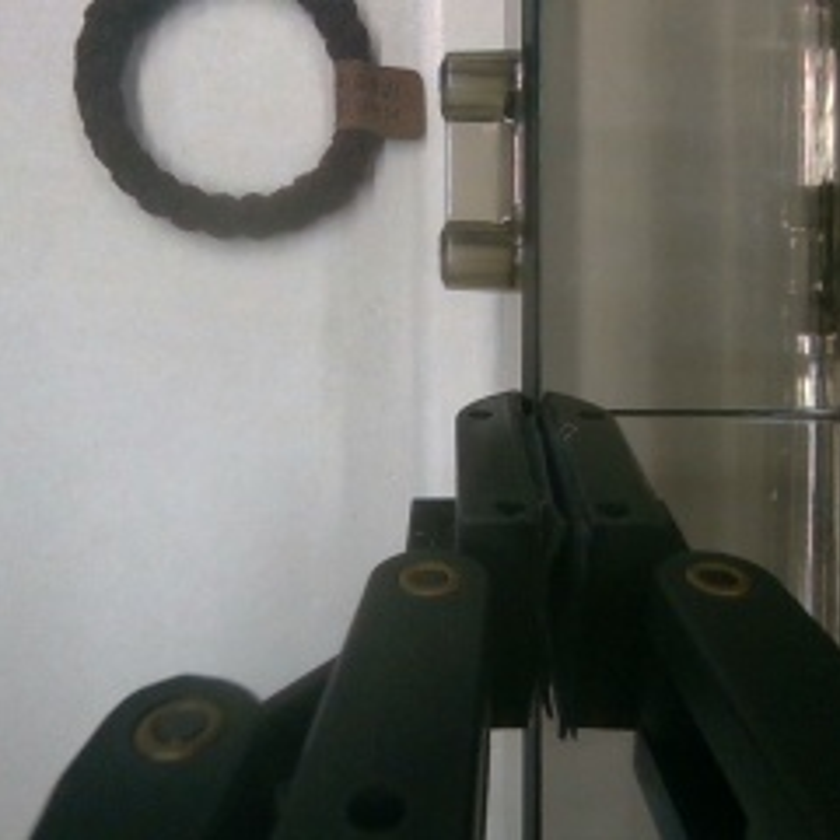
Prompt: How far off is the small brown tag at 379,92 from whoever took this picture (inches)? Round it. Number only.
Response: 6

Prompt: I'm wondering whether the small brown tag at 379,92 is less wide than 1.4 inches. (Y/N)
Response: Y

